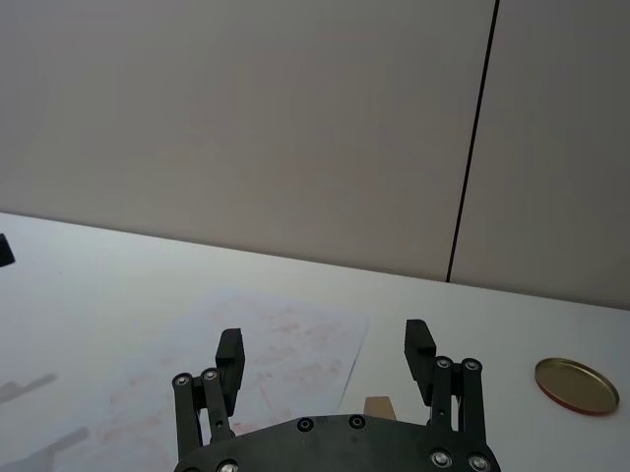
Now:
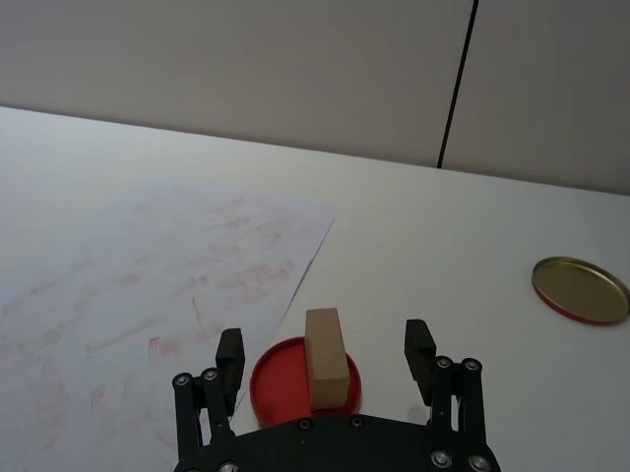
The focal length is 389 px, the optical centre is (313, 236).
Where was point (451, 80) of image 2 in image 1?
[453, 216]
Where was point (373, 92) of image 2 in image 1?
[392, 223]
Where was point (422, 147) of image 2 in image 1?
[433, 265]
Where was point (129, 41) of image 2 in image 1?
[199, 181]
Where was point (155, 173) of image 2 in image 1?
[215, 285]
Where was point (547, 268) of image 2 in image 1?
[547, 367]
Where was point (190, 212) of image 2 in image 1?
[249, 319]
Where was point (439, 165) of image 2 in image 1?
[448, 280]
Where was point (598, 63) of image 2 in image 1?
[562, 207]
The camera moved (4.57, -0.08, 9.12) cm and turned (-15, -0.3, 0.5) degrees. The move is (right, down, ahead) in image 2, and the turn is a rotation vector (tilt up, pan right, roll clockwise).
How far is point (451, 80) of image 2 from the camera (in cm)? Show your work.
In image 1: (453, 216)
Lens distortion: small
Without the rotation = (453, 216) rotated by (15, 0.3, -0.5) degrees = (462, 109)
Disparity in y = 109 - 80 = 29 px
Pixels from centre = 109 - 236 = -127 px
Depth = (focal length · move down - pixels from centre · move ahead) / disparity = (389 · (-0.08) - (-127) · 9.12) / 29 = (-31.12 - (-1158.24)) / 29 = 1127.12 / 29 = 38.9 cm
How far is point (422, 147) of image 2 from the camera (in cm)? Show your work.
In image 1: (433, 265)
Lens distortion: small
Without the rotation = (433, 265) rotated by (15, 0.3, -0.5) degrees = (437, 161)
Disparity in x = 437 - 422 = 15 px
Pixels from centre = 437 - 313 = 124 px
Depth = (focal length · move right - pixels from centre · move ahead) / disparity = (389 · 4.57 - 124 · 9.12) / 15 = (1777.73 - 1130.88) / 15 = 646.85 / 15 = 43.1 cm
